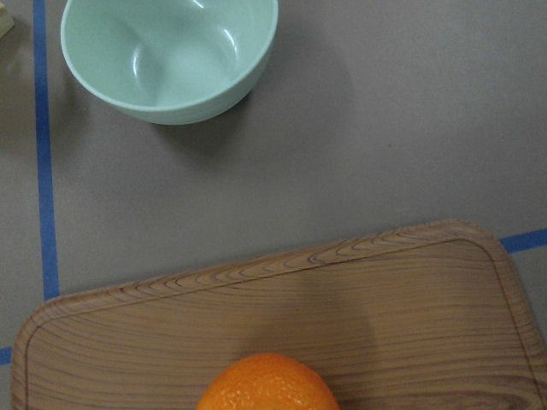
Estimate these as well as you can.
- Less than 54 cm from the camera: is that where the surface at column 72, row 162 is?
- Yep
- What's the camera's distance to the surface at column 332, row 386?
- Approx. 21.8 cm
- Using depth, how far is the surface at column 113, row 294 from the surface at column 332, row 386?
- Approx. 13.9 cm
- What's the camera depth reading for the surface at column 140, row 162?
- Approx. 27.9 cm
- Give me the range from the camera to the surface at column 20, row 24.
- Approx. 32.4 cm
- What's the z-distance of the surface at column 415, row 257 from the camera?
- Approx. 23.6 cm
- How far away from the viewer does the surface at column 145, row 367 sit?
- Approx. 22.7 cm
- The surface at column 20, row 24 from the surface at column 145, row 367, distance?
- Approx. 29.4 cm
